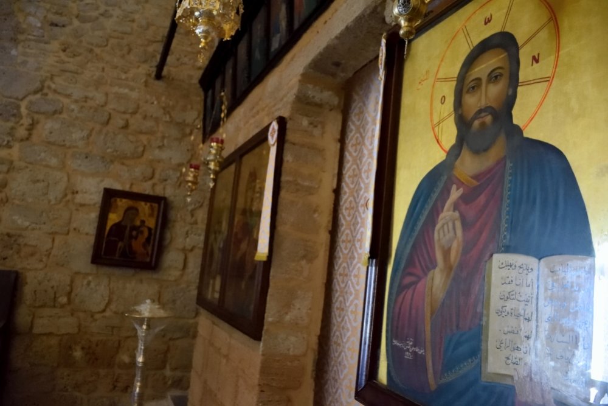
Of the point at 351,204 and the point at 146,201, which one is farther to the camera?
the point at 146,201

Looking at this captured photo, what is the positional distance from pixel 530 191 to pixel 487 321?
32 centimetres

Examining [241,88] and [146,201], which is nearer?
[241,88]

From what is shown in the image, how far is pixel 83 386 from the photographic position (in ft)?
12.4

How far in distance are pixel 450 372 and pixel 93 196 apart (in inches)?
140

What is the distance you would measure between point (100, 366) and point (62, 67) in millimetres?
2579

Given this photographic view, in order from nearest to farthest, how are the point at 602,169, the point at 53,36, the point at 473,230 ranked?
1. the point at 602,169
2. the point at 473,230
3. the point at 53,36

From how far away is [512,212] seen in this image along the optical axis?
105 centimetres

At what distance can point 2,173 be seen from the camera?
3.74 meters

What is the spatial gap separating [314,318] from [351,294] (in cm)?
27

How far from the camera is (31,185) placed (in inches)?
150

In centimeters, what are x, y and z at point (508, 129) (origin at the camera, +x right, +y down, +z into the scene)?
(49, -18, 110)

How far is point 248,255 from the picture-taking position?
8.71 feet

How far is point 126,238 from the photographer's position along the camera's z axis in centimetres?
397

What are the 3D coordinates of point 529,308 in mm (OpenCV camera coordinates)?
(476, 224, 976)

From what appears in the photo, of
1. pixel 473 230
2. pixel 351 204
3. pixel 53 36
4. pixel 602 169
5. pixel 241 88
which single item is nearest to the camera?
pixel 602 169

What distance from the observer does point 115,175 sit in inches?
159

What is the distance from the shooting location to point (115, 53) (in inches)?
166

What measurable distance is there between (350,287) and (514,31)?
1436mm

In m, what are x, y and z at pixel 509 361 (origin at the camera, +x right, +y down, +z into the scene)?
(0.45, 0.34, 1.00)

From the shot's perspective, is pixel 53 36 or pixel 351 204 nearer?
pixel 351 204

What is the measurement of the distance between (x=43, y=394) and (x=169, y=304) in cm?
115

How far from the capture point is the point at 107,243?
3902 mm
